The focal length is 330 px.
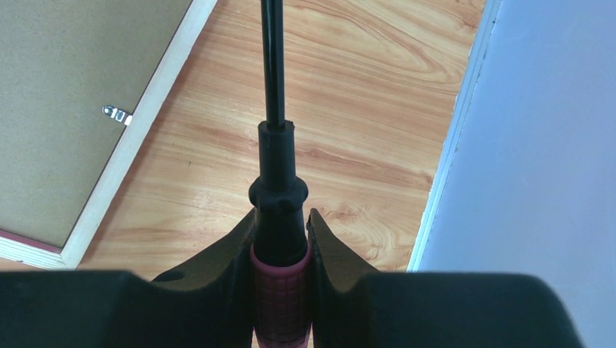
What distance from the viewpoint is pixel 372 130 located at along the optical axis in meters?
0.325

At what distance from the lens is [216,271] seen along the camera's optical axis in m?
0.078

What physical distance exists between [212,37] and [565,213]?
1.117 feet

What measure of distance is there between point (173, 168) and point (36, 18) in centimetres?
13.2

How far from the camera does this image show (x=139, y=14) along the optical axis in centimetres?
22.9

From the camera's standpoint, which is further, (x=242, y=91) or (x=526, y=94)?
(x=526, y=94)

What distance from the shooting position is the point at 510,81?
0.370m

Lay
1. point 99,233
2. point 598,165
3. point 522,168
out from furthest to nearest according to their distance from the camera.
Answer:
point 522,168 > point 598,165 > point 99,233

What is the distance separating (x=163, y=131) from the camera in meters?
0.258

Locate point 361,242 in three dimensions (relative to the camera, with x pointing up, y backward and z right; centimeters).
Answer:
(-7.2, -34.9, 5.7)

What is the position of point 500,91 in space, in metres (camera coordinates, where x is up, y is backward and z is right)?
(0.095, -0.379, 0.221)

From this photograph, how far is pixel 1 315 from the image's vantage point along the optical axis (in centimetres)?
3.1

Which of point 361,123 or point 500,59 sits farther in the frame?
point 500,59

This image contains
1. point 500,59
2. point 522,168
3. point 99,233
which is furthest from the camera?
point 500,59

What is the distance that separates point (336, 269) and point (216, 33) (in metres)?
0.237

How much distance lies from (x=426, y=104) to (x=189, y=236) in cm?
26.4

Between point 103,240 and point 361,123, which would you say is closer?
point 103,240

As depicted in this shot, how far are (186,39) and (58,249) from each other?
19.1cm

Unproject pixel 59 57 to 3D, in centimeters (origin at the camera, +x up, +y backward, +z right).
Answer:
(7.9, -21.6, -16.9)

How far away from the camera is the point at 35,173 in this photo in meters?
0.228

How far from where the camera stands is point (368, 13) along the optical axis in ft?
0.980

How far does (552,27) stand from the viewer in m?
0.337

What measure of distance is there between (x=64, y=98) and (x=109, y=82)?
31mm
